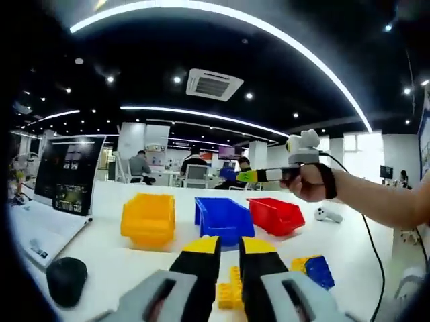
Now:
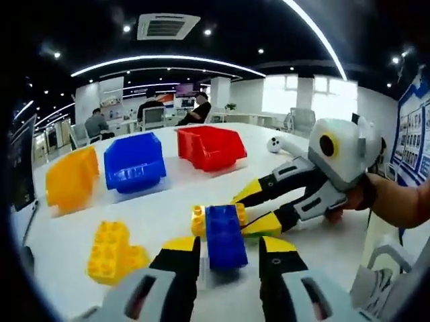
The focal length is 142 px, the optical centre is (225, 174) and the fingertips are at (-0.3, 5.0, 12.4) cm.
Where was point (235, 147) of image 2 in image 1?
[297, 218]
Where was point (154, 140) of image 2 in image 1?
[240, 207]
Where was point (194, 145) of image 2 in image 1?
[268, 215]
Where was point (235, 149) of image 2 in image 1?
[297, 220]
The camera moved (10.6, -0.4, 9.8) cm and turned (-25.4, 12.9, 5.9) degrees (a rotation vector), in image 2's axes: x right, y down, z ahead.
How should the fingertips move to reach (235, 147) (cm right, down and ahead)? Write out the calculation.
In image 1: (297, 218)
Lens distortion: too large to triangulate
Estimated depth ≈ 34.5 cm
Right of the camera ≈ 2.4 cm
Down from the camera ≈ -6.4 cm
From the fingertips = (right, down, depth) − fingertips = (2.4, -6.4, 34.5) − (-0.3, 5.0, 12.4) = (2.7, -11.4, 22.1) cm
Between the fingers? no
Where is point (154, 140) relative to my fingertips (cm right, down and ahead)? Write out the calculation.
In image 1: (240, 207)
Lens distortion: too large to triangulate
Estimated depth ≈ 25.1 cm
Right of the camera ≈ -14.2 cm
Down from the camera ≈ -6.7 cm
From the fingertips = (right, down, depth) − fingertips = (-14.2, -6.7, 25.1) − (-0.3, 5.0, 12.4) = (-13.9, -11.7, 12.7) cm
Between the fingers? no
